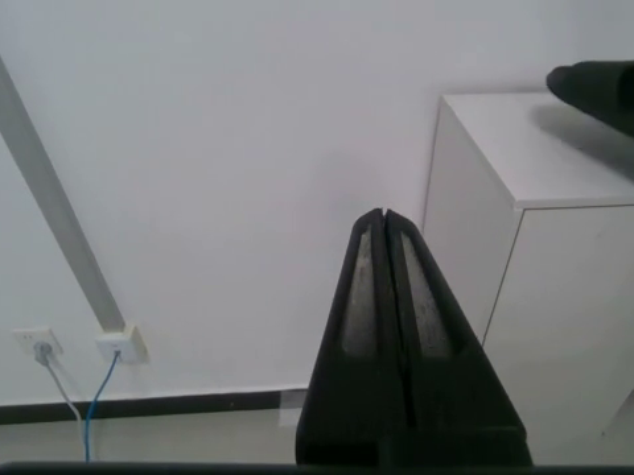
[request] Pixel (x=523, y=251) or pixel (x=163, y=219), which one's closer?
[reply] Pixel (x=523, y=251).
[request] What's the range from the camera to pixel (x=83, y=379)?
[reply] 935 millimetres.
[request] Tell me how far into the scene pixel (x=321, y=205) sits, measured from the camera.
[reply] 677 millimetres.
